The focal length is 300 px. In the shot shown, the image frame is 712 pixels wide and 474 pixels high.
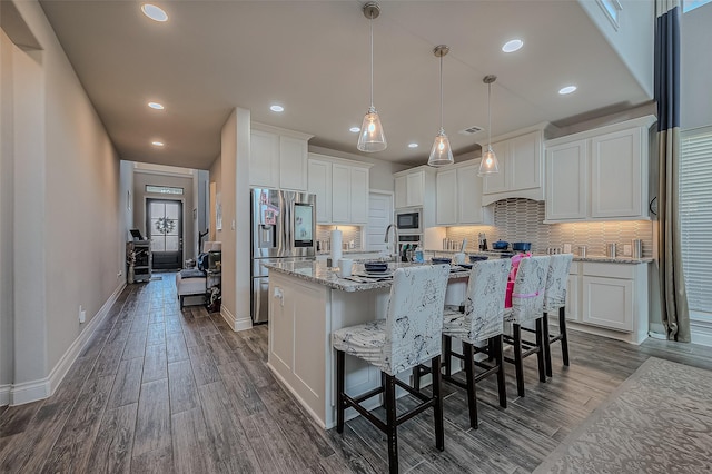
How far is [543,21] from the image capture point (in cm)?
221

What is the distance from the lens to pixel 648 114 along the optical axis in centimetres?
363

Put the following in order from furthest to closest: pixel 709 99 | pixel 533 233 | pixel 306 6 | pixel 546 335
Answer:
pixel 533 233 > pixel 709 99 > pixel 546 335 > pixel 306 6

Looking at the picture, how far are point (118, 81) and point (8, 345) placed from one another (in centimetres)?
255

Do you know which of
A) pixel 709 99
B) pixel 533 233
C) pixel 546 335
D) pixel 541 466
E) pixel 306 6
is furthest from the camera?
pixel 533 233

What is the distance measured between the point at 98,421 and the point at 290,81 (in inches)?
123

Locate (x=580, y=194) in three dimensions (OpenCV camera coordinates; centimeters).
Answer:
(291, -56, 394)

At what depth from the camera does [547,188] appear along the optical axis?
425cm

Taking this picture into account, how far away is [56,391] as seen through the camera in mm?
2258

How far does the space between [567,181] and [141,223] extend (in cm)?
1104

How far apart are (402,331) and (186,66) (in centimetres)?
298

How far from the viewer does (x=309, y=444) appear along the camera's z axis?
172cm

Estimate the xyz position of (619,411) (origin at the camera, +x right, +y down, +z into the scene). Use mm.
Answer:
(1793, 1186, 2066)

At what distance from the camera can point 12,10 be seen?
181cm

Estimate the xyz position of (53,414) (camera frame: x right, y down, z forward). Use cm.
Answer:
(-198, 116, 198)

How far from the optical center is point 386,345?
61.0 inches

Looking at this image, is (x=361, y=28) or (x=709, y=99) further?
(x=709, y=99)

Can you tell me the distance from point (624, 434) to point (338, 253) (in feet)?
7.16

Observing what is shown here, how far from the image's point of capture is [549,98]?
347cm

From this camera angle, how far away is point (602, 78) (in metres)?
3.05

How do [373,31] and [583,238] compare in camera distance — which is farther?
[583,238]

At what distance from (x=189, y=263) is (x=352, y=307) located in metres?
6.56

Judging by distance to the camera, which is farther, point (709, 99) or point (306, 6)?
point (709, 99)
